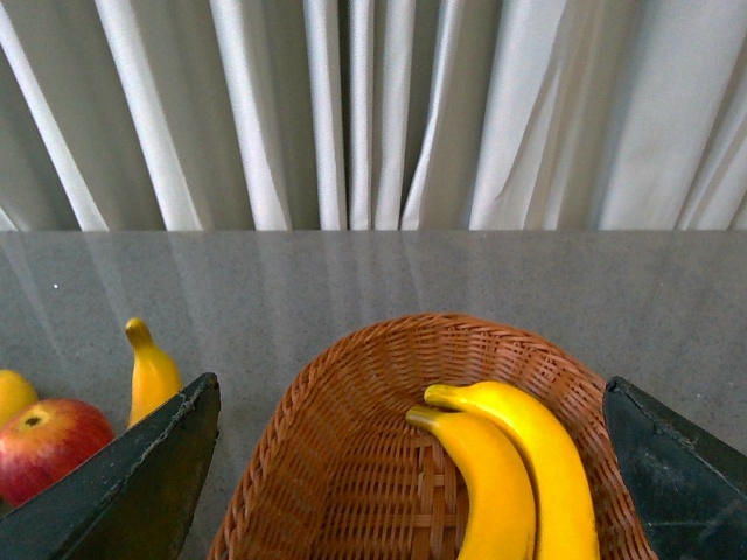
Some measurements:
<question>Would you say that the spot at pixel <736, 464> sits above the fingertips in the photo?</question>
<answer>No.</answer>
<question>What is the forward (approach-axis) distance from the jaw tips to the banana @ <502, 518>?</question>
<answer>About 8.4 centimeters.</answer>
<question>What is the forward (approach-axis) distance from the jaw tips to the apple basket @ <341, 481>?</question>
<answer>About 14.0 centimeters.</answer>
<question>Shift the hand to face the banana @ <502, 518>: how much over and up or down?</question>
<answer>6.4 centimeters to the right, 17.4 centimeters down.</answer>
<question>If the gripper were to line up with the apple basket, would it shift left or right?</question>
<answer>Left.</answer>
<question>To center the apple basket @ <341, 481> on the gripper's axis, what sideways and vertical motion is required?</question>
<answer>3.1 centimeters to the left, 21.6 centimeters down.</answer>
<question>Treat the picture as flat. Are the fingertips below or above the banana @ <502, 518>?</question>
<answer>Above.</answer>
